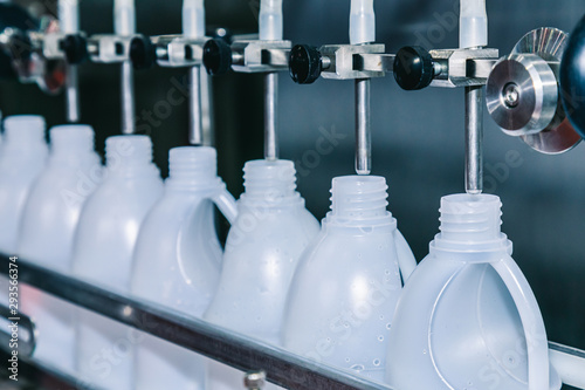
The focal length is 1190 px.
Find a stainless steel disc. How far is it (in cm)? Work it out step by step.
Position in the image: (559, 123)
Edge pixels: (543, 27), (556, 154)
Size in the image = √((556 - 543)² + (154 - 27)²) = 128 px
Actual size ≈ 7.5 cm
Distance from the camera = focal length · actual size / size in the image = 1190 · 7.5 / 128 = 69.7 cm
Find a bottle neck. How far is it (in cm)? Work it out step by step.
Position in the image: (470, 224)
Edge pixels: (440, 226), (501, 221)
Size in the image = √((501 - 440)² + (226 - 221)²) = 61 px
Actual size ≈ 3.7 cm
Distance from the camera = focal length · actual size / size in the image = 1190 · 3.7 / 61 = 72.2 cm
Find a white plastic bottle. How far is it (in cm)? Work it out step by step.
Position in the image: (57, 235)
Edge pixels: (46, 362), (69, 125)
Size in the image = √((69 - 46)² + (362 - 125)²) = 238 px
Actual size ≈ 20.9 cm
Distance from the camera = focal length · actual size / size in the image = 1190 · 20.9 / 238 = 104.5 cm
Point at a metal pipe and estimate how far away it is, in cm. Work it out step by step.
Position in the image: (474, 139)
Edge pixels: (474, 87), (474, 193)
Size in the image = 193 - 87 = 106 px
Actual size ≈ 6.9 cm
Distance from the camera = focal length · actual size / size in the image = 1190 · 6.9 / 106 = 77.5 cm
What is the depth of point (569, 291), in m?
0.83
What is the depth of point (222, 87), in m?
1.13
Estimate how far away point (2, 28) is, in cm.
125.1
